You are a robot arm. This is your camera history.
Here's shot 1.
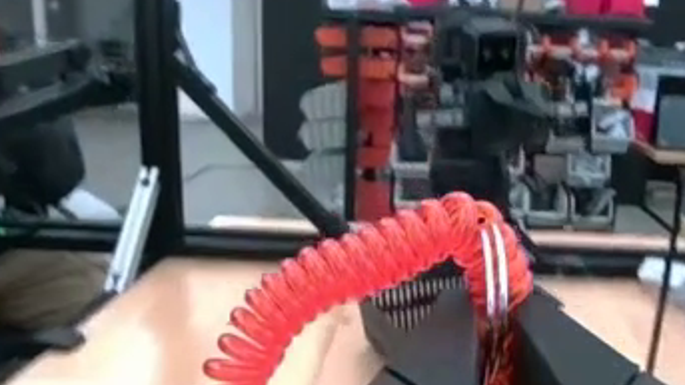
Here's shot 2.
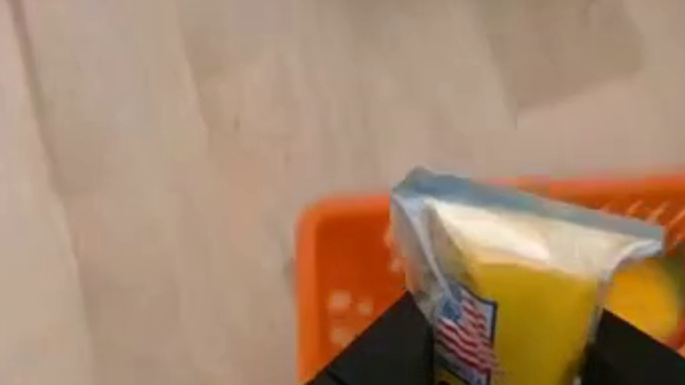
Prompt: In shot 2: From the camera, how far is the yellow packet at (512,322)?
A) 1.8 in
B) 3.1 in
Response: B)

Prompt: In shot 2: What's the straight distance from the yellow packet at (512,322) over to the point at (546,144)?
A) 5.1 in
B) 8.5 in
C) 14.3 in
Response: A)

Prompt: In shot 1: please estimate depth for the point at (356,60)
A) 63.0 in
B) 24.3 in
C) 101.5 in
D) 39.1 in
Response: C)

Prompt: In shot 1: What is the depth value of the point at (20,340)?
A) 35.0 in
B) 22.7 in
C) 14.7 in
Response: B)

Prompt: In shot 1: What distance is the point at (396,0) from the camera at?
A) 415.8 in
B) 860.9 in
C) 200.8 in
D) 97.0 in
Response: D)

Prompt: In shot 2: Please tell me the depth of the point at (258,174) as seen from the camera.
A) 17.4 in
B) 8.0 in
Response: B)

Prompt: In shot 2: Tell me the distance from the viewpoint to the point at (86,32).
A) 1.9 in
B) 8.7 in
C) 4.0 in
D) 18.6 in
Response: B)

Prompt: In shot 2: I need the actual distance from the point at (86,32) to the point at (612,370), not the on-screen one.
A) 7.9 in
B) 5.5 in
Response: A)

